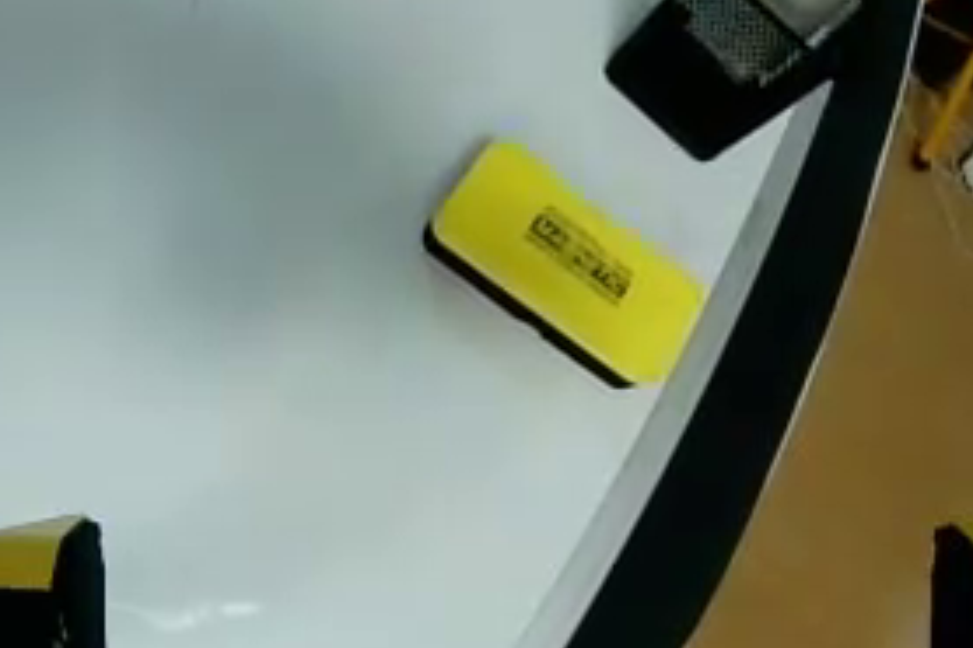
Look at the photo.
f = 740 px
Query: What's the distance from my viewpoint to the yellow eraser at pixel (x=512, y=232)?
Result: 277 millimetres
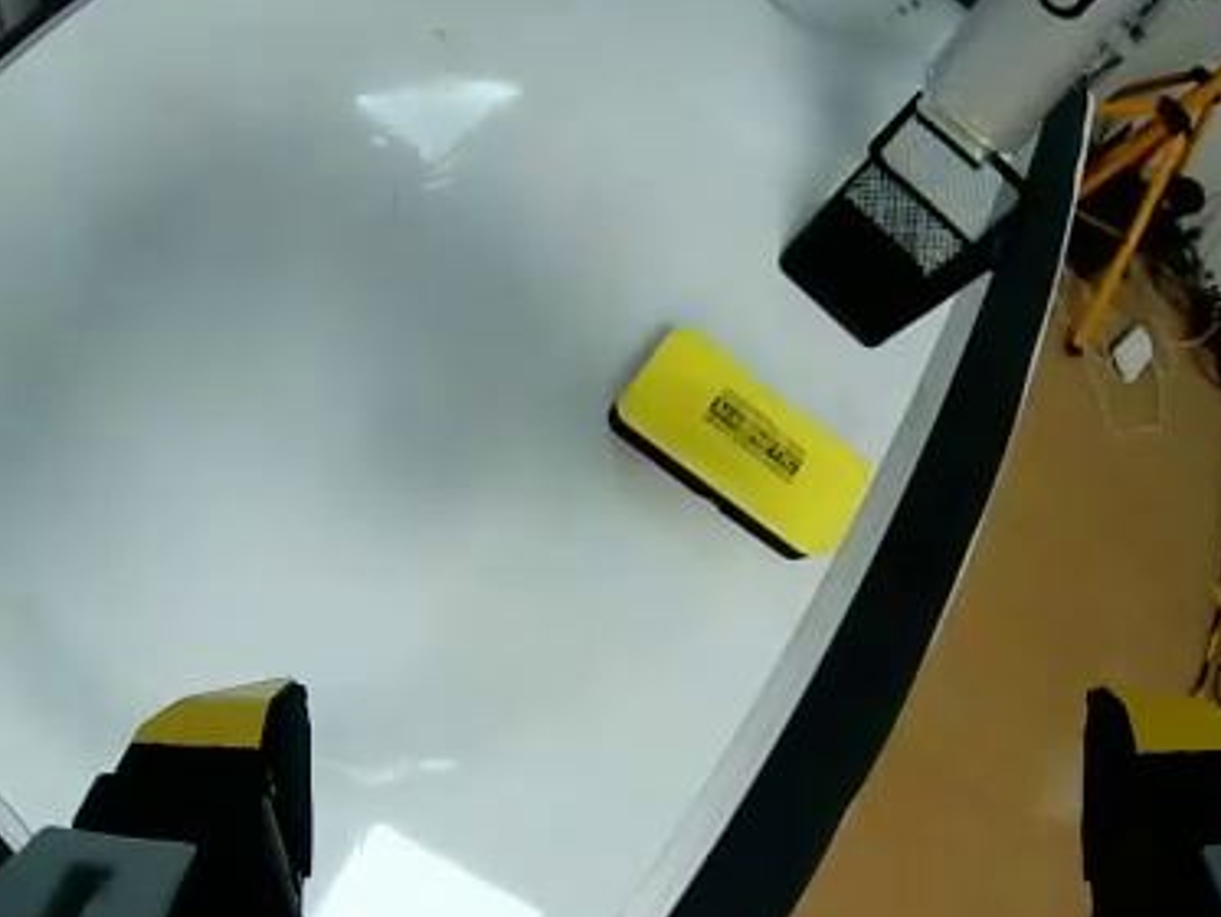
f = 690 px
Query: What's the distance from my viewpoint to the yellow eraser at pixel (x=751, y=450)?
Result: 282 millimetres
